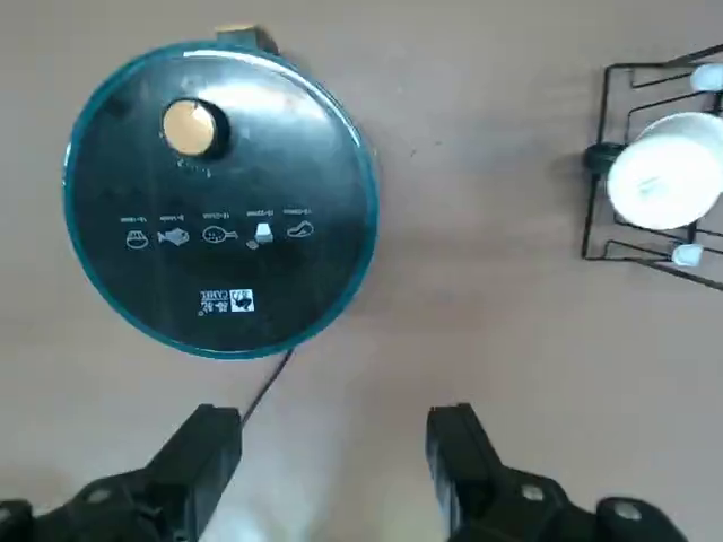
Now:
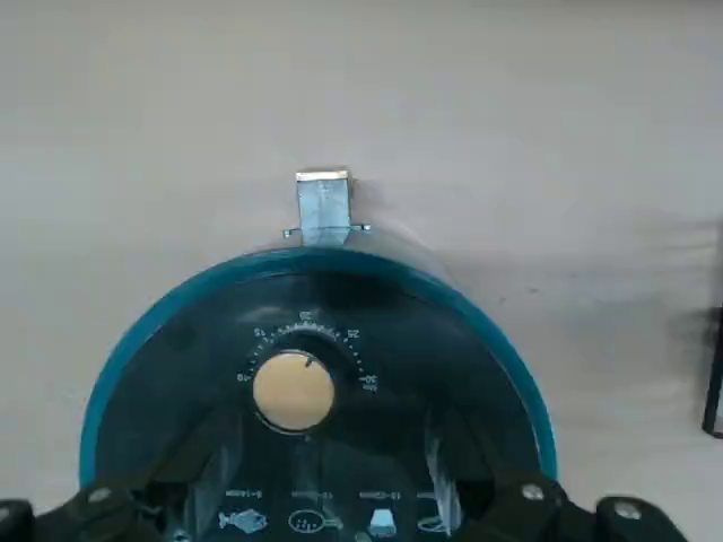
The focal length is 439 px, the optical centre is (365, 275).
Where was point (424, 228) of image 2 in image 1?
[343, 93]
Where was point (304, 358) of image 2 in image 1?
[192, 103]
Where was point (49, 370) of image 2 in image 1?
[45, 235]
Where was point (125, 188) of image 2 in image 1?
[89, 70]
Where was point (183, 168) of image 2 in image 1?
[136, 51]
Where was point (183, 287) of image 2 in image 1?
[116, 75]
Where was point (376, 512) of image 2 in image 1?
[259, 225]
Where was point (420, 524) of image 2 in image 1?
[288, 232]
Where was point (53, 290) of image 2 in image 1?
[39, 166]
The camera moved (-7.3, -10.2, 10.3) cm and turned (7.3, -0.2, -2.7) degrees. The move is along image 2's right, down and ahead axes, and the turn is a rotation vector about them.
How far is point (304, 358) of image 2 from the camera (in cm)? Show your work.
In image 1: (192, 103)
Lens distortion: small
With the camera's turn undone = (192, 103) rotated by (-7.3, 0.2, 2.7) degrees = (207, 157)
Parallax in y = 157 − 358 = -201 px
Pixels from centre = 157 − 275 = -118 px
Depth = (focal length × move down − pixels from centre × move ahead) / parallax = (439 × (-10.2) − (-118) × 10.3) / (-201) = (-4477.8 − (-1215.4)) / (-201) = -3262.4 / (-201) = 16.2 cm
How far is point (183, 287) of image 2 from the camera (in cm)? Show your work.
In image 1: (116, 75)
Lens distortion: small
With the camera's turn undone = (116, 75) rotated by (-7.3, 0.2, 2.7) degrees = (138, 129)
Parallax in y = 129 − 287 = -158 px
Pixels from centre = 129 − 275 = -146 px
Depth = (focal length × move down − pixels from centre × move ahead) / parallax = (439 × (-10.2) − (-146) × 10.3) / (-158) = (-4477.8 − (-1503.8)) / (-158) = -2974 / (-158) = 18.8 cm
